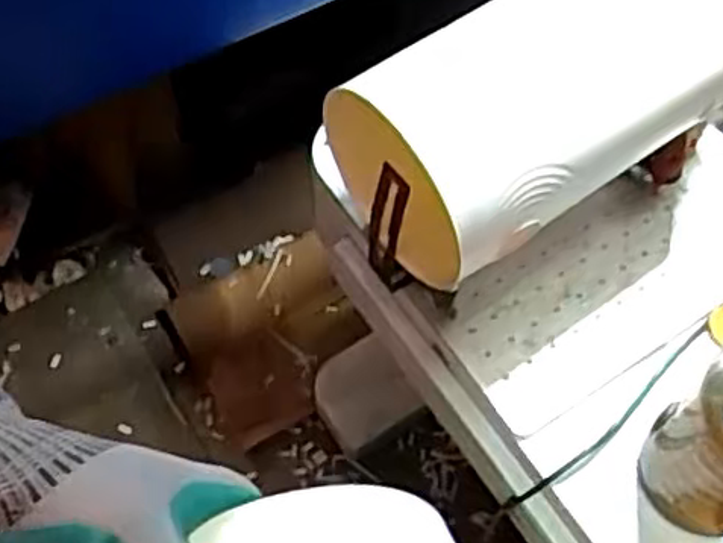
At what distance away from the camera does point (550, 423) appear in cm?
77.3

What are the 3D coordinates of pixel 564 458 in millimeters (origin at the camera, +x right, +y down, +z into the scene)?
(163, 150, 765)

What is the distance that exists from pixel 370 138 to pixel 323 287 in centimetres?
97.0

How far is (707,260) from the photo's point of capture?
84.5cm

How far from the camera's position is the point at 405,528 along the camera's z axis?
304 mm

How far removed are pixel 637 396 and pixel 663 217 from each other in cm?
17.3

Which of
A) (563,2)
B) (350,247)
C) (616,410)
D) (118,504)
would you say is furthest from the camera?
(350,247)

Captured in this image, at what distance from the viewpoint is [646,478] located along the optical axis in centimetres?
73.9

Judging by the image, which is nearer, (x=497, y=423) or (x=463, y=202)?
(x=463, y=202)

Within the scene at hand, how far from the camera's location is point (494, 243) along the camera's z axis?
65.5cm

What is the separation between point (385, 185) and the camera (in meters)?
0.68

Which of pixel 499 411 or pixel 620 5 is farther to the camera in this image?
pixel 499 411

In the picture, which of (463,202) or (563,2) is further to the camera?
(563,2)

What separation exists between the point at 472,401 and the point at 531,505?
98mm

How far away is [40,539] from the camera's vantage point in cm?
23.5

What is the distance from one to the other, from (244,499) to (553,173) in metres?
0.42

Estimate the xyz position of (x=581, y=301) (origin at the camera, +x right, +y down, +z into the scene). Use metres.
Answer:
(0.189, 0.025, 0.821)

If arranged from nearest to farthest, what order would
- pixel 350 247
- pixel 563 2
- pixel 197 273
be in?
pixel 563 2 < pixel 350 247 < pixel 197 273

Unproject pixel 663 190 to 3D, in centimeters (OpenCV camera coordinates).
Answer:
(27.3, -7.3, 86.4)

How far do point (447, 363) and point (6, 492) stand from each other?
1.948ft

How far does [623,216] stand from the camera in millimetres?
863

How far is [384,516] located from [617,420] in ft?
1.71

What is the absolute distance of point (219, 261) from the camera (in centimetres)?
163.6
